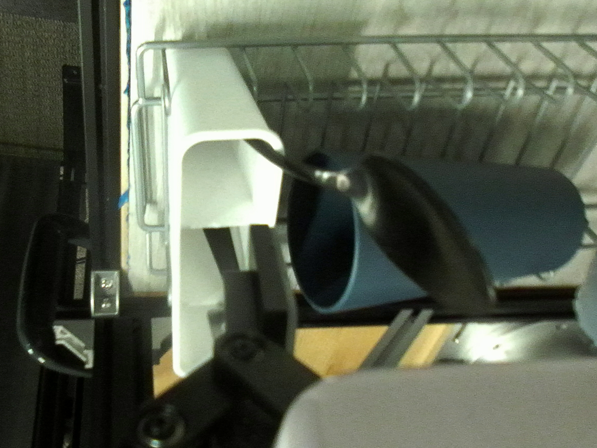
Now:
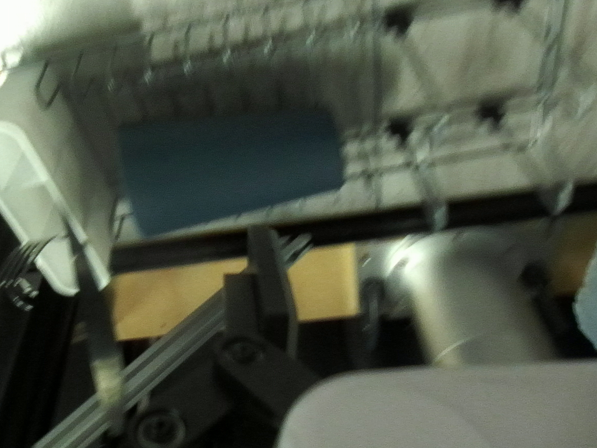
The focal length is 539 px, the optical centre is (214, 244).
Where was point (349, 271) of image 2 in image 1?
[432, 343]
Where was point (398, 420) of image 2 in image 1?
on the gripper
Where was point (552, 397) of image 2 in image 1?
on the gripper
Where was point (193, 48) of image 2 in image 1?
[429, 70]
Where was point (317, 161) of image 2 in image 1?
[568, 234]
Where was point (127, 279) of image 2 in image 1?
hidden
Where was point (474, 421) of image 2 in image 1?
on the gripper
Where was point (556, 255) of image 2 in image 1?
out of view
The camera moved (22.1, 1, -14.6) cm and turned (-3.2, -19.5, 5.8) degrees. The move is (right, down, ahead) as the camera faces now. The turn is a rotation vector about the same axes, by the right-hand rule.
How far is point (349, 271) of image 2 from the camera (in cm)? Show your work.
Match in image 1: (432, 343)
Lens distortion: small
Corrected for the turn = (432, 343) rotated by (3.2, 19.5, -5.8) degrees = (698, 293)
Parallax in x = 698 - 349 = 349 px
Pixels from centre = 698 - 214 = 484 px
Depth = (focal length · move right - pixels from centre · move ahead) / parallax = (539 · 22.1 - 484 · (-14.6)) / 349 = (11911.9 - (-7066.4)) / 349 = 18978.3 / 349 = 54.4 cm
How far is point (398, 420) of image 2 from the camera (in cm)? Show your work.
Match in image 1: it moves with the camera, so can't triangulate
Depth by eye ≈ 7.6 cm
